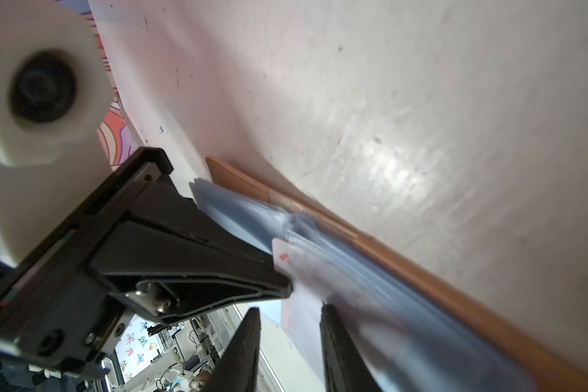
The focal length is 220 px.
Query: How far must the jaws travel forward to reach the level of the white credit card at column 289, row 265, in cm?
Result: 1.5 centimetres
